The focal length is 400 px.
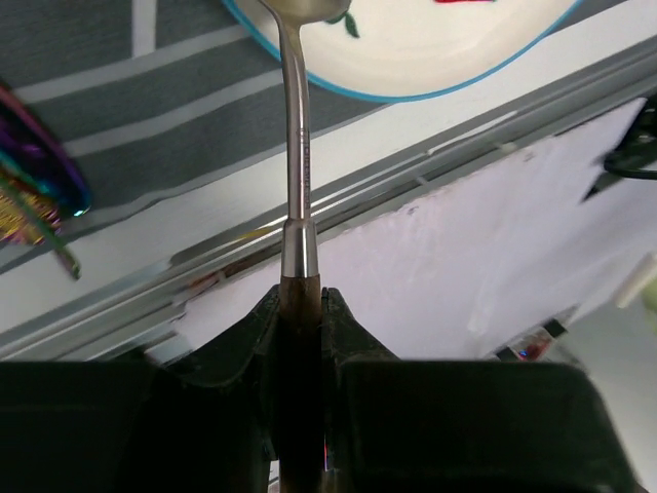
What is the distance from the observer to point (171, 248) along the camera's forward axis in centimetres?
19.9

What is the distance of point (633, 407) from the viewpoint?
0.816 meters

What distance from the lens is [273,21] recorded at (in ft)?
0.424

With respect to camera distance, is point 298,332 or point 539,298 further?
point 539,298

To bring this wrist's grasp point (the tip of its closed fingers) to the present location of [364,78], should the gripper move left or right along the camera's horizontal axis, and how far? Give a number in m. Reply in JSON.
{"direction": "right", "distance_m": 0.023}

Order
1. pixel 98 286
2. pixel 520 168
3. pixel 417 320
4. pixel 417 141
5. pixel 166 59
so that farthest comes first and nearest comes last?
pixel 417 320
pixel 520 168
pixel 417 141
pixel 98 286
pixel 166 59

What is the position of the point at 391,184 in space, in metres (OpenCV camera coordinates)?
(0.043, -0.040, 0.244)

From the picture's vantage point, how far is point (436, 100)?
0.692 feet

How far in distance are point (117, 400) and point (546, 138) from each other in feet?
1.042

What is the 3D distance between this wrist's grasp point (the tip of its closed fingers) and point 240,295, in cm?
10.8

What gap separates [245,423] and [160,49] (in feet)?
0.393

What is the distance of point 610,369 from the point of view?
851 mm

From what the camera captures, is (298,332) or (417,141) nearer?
(298,332)

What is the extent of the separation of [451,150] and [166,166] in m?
0.167

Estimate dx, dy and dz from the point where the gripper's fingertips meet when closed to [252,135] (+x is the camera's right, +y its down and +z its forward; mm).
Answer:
(-24, -65, 21)

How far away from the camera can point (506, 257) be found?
15.94 inches

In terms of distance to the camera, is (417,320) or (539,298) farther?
(539,298)

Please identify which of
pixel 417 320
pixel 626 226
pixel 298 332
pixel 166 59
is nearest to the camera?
pixel 298 332

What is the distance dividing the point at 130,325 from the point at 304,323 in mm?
153

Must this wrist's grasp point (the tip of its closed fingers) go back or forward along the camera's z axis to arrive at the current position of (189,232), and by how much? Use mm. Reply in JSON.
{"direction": "forward", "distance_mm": 47}

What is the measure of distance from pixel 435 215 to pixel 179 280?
17.6cm

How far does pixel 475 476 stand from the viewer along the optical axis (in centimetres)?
2.9

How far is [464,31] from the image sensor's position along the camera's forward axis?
0.174 m

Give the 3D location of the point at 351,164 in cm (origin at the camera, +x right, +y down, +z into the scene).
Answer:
(1.7, -4.6, 21.6)

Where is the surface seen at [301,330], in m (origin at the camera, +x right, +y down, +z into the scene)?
(-0.005, 0.022, 0.110)

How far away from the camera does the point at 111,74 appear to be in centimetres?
12.8

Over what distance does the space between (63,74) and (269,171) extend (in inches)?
3.55
